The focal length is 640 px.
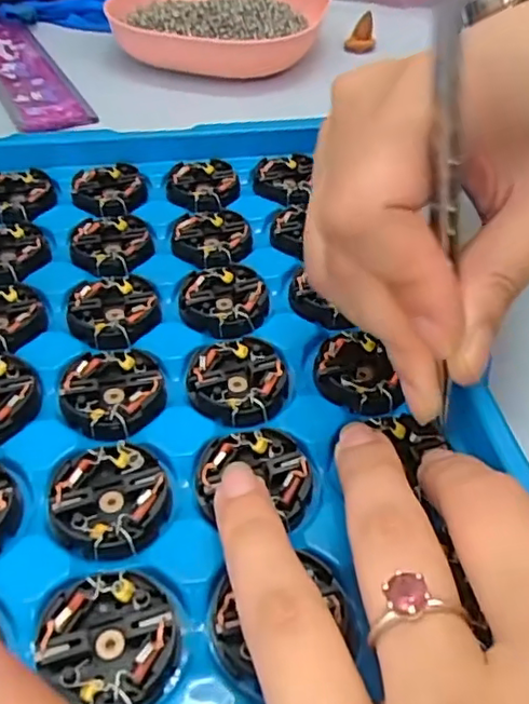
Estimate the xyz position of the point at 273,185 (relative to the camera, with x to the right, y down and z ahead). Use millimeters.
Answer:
(4, -73, 282)

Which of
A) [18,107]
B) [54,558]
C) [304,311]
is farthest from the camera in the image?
[18,107]

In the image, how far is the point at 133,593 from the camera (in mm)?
154

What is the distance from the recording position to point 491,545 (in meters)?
0.124

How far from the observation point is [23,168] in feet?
0.931

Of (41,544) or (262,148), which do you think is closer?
(41,544)

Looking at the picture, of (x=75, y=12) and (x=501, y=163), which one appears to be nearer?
(x=501, y=163)

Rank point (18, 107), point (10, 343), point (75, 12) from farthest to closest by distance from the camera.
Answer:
1. point (75, 12)
2. point (18, 107)
3. point (10, 343)

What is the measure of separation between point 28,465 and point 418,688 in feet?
0.401

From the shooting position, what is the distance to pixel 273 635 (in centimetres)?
11.9

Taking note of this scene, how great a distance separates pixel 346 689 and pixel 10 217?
0.225 metres

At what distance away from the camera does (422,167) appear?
14.3 cm

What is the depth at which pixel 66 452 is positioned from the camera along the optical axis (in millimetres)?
185

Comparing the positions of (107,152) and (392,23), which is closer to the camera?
(107,152)

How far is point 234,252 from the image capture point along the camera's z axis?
248 mm

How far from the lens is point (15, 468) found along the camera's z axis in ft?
0.594

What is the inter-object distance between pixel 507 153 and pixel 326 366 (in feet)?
0.265

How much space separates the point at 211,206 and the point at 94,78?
18.4cm

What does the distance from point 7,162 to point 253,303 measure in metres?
0.142

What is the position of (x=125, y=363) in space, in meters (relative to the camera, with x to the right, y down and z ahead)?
(-0.045, 0.004, 0.207)

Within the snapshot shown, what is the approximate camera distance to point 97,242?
24.9cm

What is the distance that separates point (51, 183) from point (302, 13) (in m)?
0.249

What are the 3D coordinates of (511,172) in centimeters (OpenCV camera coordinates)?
(6.5, -4.8, 17.1)
